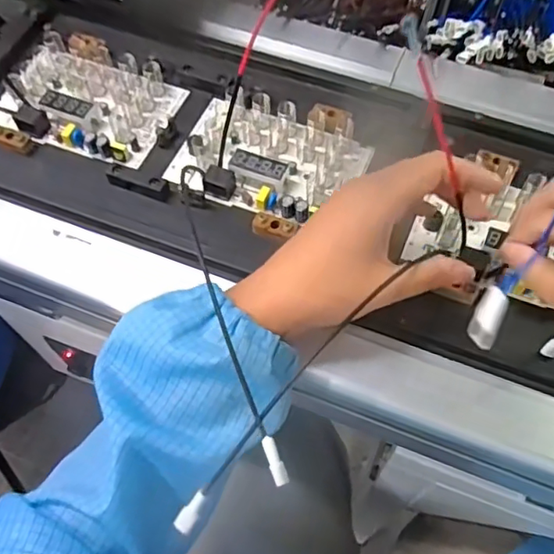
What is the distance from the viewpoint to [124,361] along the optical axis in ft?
0.986

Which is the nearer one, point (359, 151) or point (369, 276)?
point (369, 276)

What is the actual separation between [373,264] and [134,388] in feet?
0.465

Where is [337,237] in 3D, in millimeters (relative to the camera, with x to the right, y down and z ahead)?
(33, -20, 303)

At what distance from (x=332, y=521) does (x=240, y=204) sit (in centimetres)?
34.7

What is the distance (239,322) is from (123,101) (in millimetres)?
255

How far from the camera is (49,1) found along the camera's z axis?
0.529 m

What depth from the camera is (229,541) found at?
0.540 metres

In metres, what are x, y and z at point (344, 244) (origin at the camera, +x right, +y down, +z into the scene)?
(0.036, -0.017, 0.300)

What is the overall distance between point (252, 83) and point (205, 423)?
0.955 ft

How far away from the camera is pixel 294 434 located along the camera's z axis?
1.869 ft

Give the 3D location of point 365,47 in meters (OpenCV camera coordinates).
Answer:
(0.073, -0.186, 0.483)

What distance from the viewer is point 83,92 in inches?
18.60

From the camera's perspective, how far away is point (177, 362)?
0.287 m

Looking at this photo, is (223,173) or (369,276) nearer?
(369,276)

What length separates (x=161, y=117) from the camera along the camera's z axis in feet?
1.521

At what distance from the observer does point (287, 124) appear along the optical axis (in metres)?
0.433

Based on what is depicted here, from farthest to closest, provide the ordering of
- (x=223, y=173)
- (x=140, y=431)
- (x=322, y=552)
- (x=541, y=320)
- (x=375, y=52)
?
(x=322, y=552) → (x=375, y=52) → (x=223, y=173) → (x=541, y=320) → (x=140, y=431)

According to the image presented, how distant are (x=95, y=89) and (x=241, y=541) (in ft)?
1.412

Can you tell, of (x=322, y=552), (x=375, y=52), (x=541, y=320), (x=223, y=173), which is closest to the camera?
(x=541, y=320)

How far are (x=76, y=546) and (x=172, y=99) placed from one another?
33.6 cm

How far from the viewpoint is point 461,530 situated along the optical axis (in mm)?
517

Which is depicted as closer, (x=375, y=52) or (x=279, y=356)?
(x=279, y=356)
